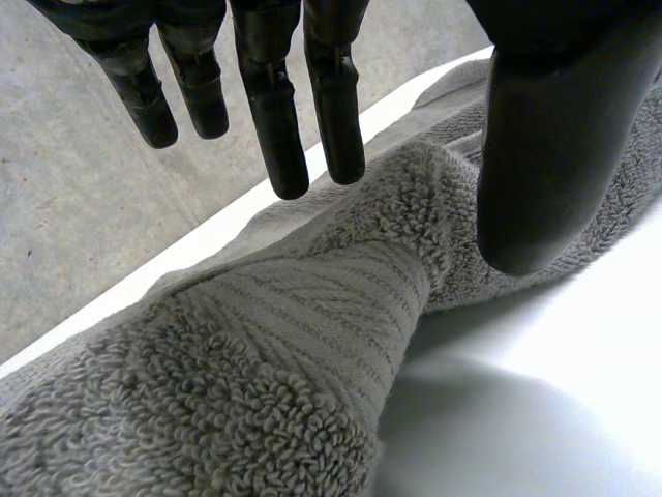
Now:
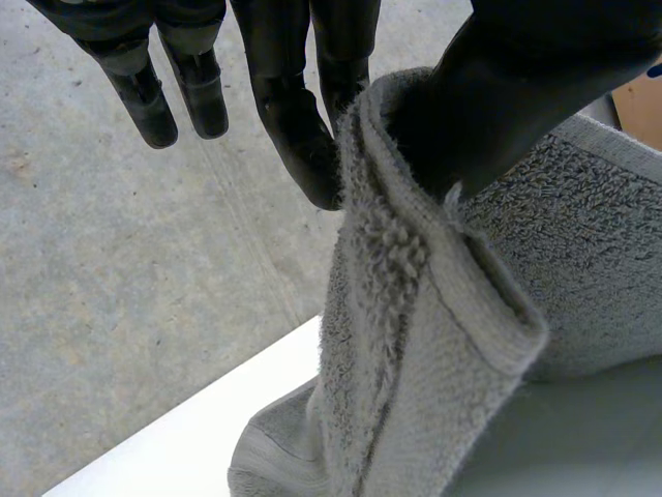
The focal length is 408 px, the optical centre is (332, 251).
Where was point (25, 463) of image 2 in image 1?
out of view
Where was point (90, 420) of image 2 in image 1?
out of view
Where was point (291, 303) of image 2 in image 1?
[186, 202]
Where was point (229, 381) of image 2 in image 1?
[122, 286]
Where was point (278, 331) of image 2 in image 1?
[176, 233]
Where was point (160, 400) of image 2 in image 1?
[44, 314]
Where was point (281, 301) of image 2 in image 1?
[175, 200]
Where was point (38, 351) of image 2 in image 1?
out of view
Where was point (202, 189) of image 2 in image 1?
[53, 72]
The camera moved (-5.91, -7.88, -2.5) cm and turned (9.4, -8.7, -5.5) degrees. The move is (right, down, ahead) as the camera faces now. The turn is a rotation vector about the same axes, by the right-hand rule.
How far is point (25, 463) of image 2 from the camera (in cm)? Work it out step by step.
Same point in image 1: out of view, so can't triangulate
Depth by eye ≈ 53.3 cm
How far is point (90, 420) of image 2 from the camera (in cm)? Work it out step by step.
Same point in image 1: out of view, so can't triangulate
Depth by eye ≈ 56.9 cm
